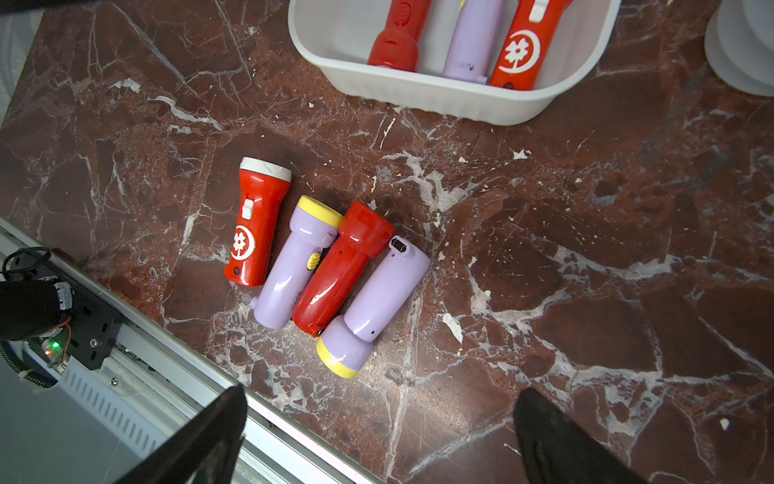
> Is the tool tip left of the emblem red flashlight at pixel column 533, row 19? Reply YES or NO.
YES
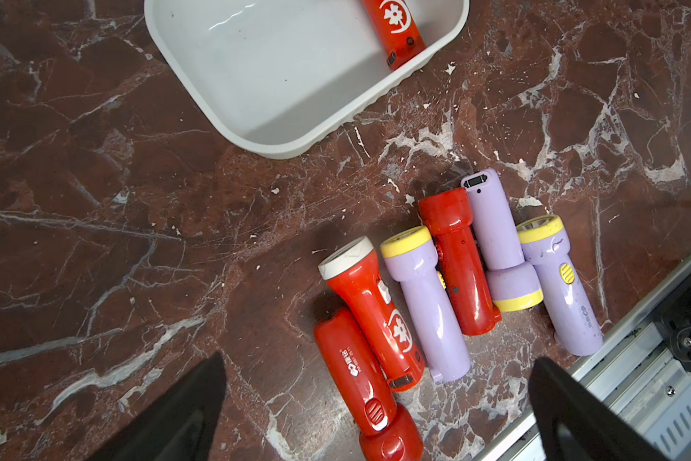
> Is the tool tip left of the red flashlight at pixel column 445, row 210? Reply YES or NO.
YES
